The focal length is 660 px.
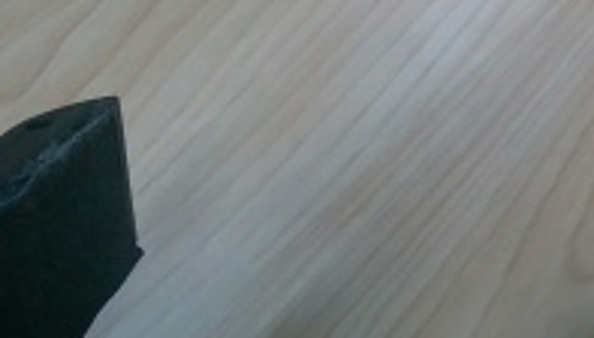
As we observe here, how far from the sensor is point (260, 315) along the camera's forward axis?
0.129 m

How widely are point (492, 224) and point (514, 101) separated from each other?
29 millimetres

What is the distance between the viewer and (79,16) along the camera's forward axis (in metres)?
0.167

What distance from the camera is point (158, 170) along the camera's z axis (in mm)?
146

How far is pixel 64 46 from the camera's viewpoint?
16.4 cm

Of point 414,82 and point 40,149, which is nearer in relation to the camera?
point 40,149

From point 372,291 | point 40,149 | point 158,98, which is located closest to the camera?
point 40,149

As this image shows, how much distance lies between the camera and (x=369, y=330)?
0.408 feet

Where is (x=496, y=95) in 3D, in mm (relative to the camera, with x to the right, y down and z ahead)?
(43, -16, 138)

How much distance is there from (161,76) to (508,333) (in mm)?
94

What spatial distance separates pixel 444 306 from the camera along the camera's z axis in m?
0.123

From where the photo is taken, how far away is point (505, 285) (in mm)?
123

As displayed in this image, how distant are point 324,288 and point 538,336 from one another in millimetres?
41

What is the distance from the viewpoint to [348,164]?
138 millimetres

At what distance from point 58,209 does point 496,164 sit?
8.7 centimetres

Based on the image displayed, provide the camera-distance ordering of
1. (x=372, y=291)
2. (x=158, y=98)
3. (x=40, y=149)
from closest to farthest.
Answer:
(x=40, y=149)
(x=372, y=291)
(x=158, y=98)

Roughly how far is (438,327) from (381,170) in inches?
1.32

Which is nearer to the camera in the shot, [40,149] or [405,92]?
[40,149]

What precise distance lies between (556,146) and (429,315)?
4.4 centimetres

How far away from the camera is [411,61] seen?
145mm

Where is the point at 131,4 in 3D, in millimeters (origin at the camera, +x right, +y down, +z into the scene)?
(-41, -41, 166)

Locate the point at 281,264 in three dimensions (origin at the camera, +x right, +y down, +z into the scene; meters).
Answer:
(-0.002, 0.018, 0.133)
